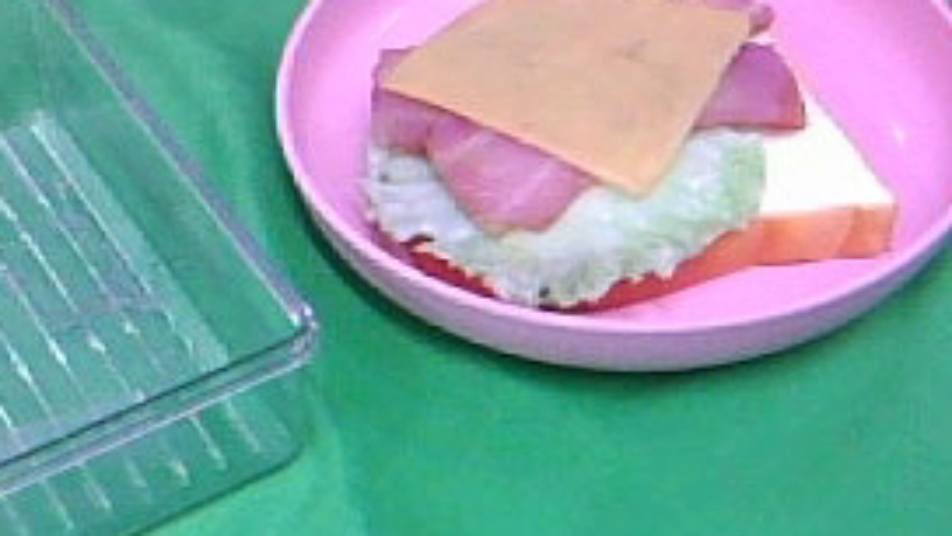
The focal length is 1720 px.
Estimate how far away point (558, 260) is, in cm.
47.5
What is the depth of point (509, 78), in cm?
49.5
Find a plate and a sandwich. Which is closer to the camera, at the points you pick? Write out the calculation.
Plate: pixel (880, 47), depth ≈ 54.1 cm
Sandwich: pixel (586, 145), depth ≈ 47.6 cm
Compare the depths: 47.6 < 54.1
Closer to the camera: sandwich
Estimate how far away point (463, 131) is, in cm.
49.5
